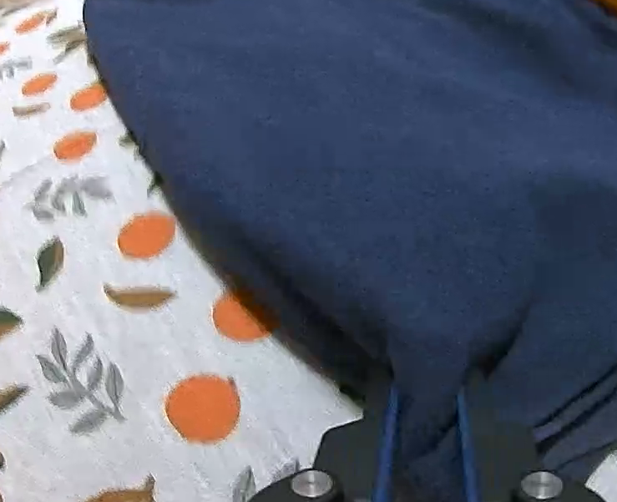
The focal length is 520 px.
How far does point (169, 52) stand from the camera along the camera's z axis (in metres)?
0.218

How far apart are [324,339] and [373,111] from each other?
0.087 meters

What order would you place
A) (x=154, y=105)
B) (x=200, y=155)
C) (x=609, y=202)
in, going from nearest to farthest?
(x=609, y=202) → (x=200, y=155) → (x=154, y=105)

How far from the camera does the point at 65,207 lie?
0.183 m

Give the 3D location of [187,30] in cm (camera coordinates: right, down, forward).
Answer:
(-6.3, -10.4, 22.9)

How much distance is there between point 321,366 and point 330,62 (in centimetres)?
12.3

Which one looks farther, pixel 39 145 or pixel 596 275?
pixel 39 145

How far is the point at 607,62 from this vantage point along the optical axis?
8.22 inches

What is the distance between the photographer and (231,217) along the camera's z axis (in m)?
0.157

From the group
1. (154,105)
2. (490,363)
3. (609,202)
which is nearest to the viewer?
(490,363)

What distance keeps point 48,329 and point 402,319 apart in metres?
0.111

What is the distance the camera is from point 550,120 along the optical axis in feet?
0.601

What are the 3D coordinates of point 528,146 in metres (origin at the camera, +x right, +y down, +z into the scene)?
(0.076, -0.038, 0.168)

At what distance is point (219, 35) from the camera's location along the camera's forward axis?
0.223 meters

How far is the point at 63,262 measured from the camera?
167mm

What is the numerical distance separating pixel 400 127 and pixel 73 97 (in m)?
0.162

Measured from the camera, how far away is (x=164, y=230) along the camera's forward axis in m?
0.177

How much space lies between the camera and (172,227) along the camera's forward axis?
0.584ft

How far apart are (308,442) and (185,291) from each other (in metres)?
0.061

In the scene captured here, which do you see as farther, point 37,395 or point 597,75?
point 597,75

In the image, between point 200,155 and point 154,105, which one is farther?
point 154,105

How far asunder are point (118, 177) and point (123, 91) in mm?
45

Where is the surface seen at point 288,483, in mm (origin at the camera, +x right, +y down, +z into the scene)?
(-5, 36, 77)
